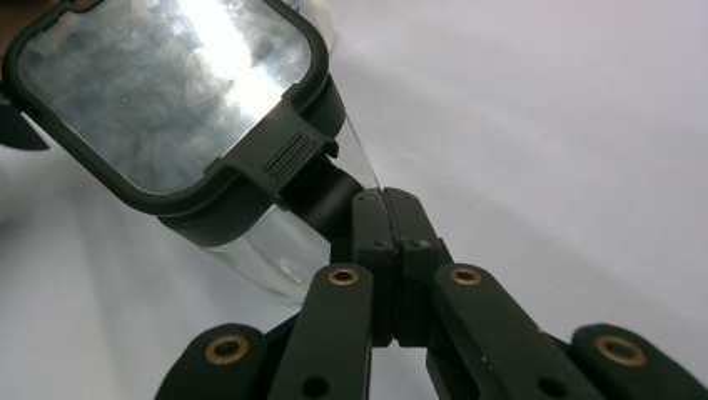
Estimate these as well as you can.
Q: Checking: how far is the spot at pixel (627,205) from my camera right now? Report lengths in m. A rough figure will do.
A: 0.15m
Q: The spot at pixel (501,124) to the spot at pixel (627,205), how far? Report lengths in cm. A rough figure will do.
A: 7cm
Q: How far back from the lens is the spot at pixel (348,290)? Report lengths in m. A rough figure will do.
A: 0.07m
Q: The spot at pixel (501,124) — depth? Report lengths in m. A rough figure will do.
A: 0.19m
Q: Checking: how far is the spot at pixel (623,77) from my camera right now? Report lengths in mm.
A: 179mm
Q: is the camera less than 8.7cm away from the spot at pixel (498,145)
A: no
